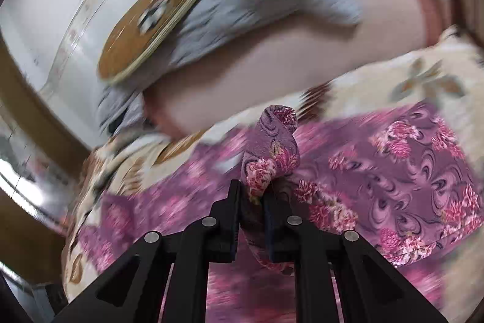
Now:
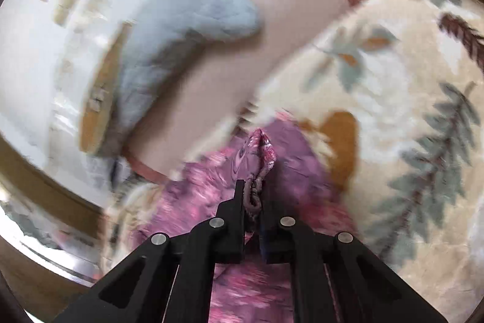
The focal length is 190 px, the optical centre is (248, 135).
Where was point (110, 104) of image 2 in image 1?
[166, 27]
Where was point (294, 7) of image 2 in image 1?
[388, 21]
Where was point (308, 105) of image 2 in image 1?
[396, 116]
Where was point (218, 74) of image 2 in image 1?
[300, 47]
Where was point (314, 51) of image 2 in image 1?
[395, 68]
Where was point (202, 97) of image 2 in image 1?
[272, 63]
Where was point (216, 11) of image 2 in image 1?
out of view
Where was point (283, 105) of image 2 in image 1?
[369, 106]
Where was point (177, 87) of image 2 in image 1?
[249, 42]
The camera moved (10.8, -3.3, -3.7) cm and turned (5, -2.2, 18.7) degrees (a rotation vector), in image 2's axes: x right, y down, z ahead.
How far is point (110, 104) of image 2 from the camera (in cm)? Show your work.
In image 1: (166, 27)
Lens distortion: too large to triangulate
Depth by eye ≈ 28.2 cm
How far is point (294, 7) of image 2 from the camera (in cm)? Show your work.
In image 1: (388, 21)
Lens distortion: too large to triangulate
Depth by eye ≈ 28.1 cm
